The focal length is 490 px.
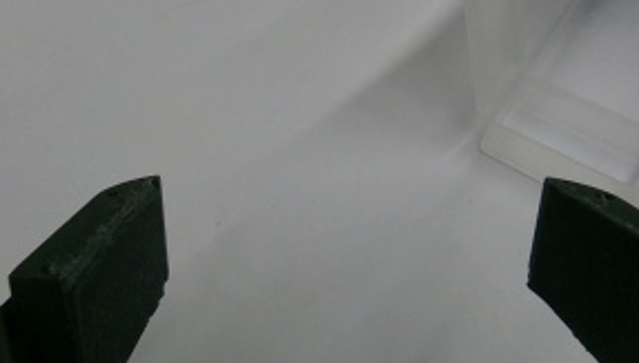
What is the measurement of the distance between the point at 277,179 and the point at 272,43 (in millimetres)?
97

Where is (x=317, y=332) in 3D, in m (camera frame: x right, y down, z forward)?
(-0.001, 0.053, 0.170)

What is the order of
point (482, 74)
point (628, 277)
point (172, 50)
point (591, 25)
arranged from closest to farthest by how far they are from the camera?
point (628, 277)
point (482, 74)
point (172, 50)
point (591, 25)

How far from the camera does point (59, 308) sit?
0.064 metres

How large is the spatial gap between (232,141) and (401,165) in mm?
78

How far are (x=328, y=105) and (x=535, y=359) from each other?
14.1 cm

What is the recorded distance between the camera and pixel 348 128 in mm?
232

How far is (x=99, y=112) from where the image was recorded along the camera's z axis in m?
0.229

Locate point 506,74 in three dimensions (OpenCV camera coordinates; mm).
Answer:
(90, -52, 234)

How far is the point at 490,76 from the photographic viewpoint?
217 mm

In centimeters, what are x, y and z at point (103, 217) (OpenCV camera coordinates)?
(-3.5, 0.6, 7.8)

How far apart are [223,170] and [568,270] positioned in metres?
0.151

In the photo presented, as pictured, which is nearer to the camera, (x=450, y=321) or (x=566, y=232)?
(x=566, y=232)

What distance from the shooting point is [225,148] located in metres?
0.220

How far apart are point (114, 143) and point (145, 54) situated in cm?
6.5

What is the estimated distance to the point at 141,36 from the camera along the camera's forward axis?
0.877 ft

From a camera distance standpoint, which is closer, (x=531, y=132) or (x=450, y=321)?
(x=450, y=321)

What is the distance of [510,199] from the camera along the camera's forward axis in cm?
21.2

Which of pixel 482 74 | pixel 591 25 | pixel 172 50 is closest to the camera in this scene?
pixel 482 74

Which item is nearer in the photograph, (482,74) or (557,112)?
(482,74)

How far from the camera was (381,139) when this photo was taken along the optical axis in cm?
22.9

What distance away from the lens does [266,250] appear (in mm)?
189

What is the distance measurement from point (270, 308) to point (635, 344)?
0.119 m
